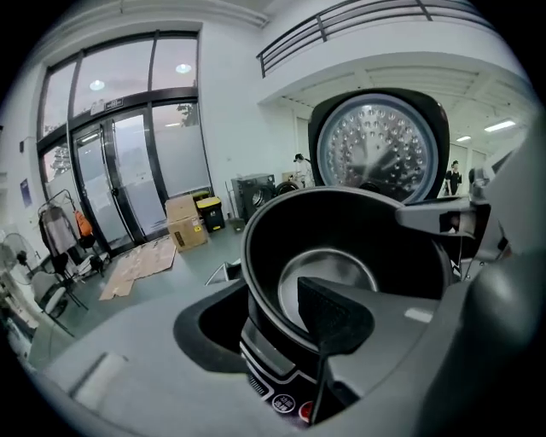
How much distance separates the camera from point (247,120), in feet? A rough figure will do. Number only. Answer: 7
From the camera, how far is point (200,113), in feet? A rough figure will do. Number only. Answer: 6
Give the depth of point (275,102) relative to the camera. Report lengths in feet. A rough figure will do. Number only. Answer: 8
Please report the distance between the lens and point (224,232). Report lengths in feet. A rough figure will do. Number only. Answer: 7
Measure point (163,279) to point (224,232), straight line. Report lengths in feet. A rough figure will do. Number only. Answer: 4
